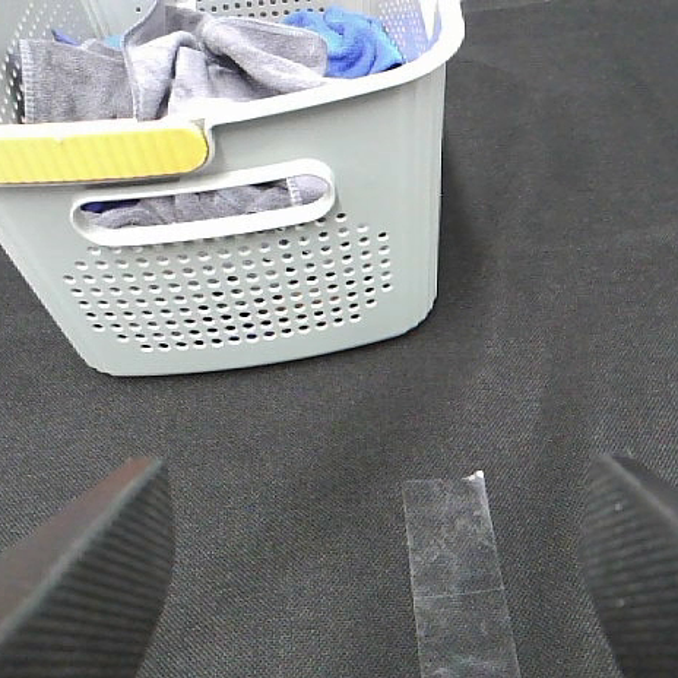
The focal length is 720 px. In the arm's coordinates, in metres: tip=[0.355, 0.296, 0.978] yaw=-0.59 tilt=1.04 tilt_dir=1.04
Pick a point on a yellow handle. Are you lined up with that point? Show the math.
Yellow handle: at (59, 146)
Going straight down, the gripper lands: below the picture
Gap right in the picture ≈ -0.135 m
Gap up in the picture ≈ 0.191 m
Picture right, in the arm's axes = (cos(yaw), sin(yaw)) = (cos(-0.59), sin(-0.59)) = (0.831, -0.556)
Picture up, in the arm's axes = (-sin(yaw), cos(yaw)) = (0.556, 0.831)
Move = gap right × picture right + gap up × picture up = -0.135 × (0.831, -0.556) + 0.191 × (0.556, 0.831) = (-0.006, 0.234) m
New position = tip + move = (0.355, 0.296) + (-0.006, 0.234) = (0.349, 0.530) m
Length of the move = √((-0.006)² + 0.234²) = 0.234 m
Lined up (within 0.02 m)? 0.234 ≥ 0.02, so no
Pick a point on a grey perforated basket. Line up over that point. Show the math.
Grey perforated basket: at (278, 279)
Going straight down, the gripper lands: below the picture
Gap right in the picture ≈ -0.063 m
Gap up in the picture ≈ 0.204 m
Picture right, in the arm's axes = (cos(yaw), sin(yaw)) = (cos(-0.59), sin(-0.59)) = (0.831, -0.556)
Picture up, in the arm's axes = (-sin(yaw), cos(yaw)) = (0.556, 0.831)
Move = gap right × picture right + gap up × picture up = -0.063 × (0.831, -0.556) + 0.204 × (0.556, 0.831) = (0.061, 0.205) m
New position = tip + move = (0.355, 0.296) + (0.061, 0.205) = (0.416, 0.501) m
Length of the move = √(0.061² + 0.205²) = 0.214 m
Already lined up (within 0.02 m)? 0.214 ≥ 0.02, so no
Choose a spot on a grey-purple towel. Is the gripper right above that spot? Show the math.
Grey-purple towel: at (190, 66)
Going straight down, the gripper lands: below the picture
Gap right in the picture ≈ -0.130 m
Gap up in the picture ≈ 0.370 m
Picture right, in the arm's axes = (cos(yaw), sin(yaw)) = (cos(-0.59), sin(-0.59)) = (0.831, -0.556)
Picture up, in the arm's axes = (-sin(yaw), cos(yaw)) = (0.556, 0.831)
Move = gap right × picture right + gap up × picture up = -0.130 × (0.831, -0.556) + 0.370 × (0.556, 0.831) = (0.098, 0.380) m
New position = tip + move = (0.355, 0.296) + (0.098, 0.380) = (0.453, 0.676) m
Length of the move = √(0.098² + 0.380²) = 0.392 m
Lined up (within 0.02 m)? 0.392 ≥ 0.02, so no
